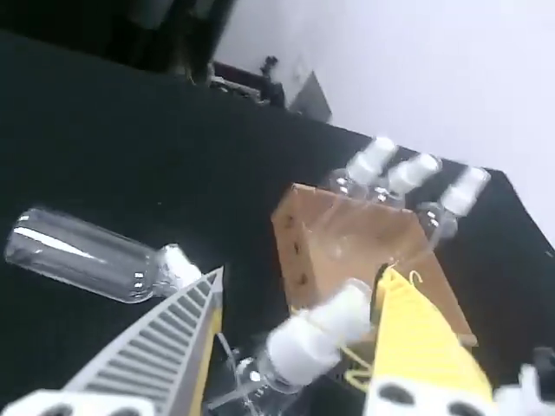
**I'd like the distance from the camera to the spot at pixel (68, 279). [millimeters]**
276 mm

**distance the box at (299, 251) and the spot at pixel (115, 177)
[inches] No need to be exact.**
7 in

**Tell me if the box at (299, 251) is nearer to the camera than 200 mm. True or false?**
false

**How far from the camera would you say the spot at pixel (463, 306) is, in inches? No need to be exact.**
18 in

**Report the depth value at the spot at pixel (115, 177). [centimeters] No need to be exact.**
36 cm

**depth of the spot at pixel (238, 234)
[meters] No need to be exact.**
0.38 m

